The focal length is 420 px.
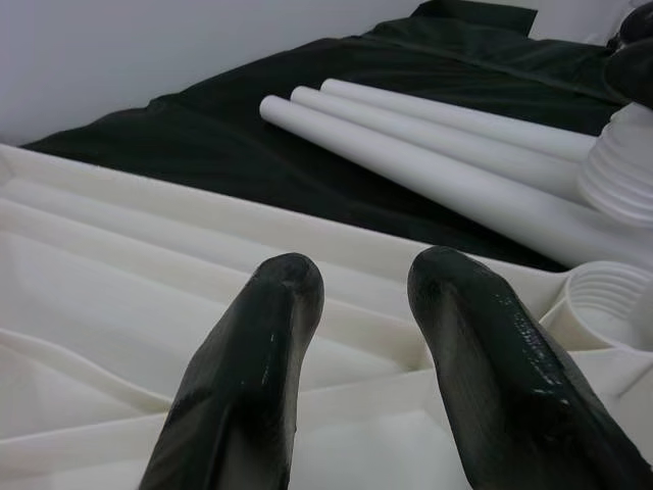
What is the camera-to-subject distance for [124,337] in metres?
0.196

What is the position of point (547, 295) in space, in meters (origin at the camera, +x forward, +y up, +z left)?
(0.187, -0.024, -0.098)

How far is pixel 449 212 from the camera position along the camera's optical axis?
0.278 meters

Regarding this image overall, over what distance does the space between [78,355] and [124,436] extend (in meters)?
0.055

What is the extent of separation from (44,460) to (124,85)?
38.6 cm

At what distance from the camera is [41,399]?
7.12 inches

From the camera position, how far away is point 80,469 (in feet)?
0.518

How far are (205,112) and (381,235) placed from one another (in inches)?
9.70

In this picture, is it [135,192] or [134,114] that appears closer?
[135,192]

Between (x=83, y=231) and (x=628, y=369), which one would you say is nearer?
(x=628, y=369)

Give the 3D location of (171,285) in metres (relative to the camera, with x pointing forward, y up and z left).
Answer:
(0.226, -0.024, 0.087)

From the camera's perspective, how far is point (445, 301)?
3.06 inches

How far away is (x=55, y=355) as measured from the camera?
7.65 inches

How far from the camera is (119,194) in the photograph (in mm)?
275

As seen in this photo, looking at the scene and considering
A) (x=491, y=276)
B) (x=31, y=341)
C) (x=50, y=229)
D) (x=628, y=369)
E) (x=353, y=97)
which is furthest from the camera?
(x=353, y=97)

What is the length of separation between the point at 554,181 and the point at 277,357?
0.246 metres

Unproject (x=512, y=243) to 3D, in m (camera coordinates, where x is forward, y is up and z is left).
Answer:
(0.257, -0.001, -0.113)

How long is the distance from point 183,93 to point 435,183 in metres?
0.295

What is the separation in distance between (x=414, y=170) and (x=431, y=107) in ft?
0.320

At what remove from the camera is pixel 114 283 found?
0.743ft

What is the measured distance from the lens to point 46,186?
0.956 feet

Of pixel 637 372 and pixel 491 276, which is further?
pixel 637 372

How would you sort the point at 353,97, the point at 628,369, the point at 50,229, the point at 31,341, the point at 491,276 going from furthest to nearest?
the point at 353,97 > the point at 50,229 > the point at 31,341 > the point at 628,369 > the point at 491,276
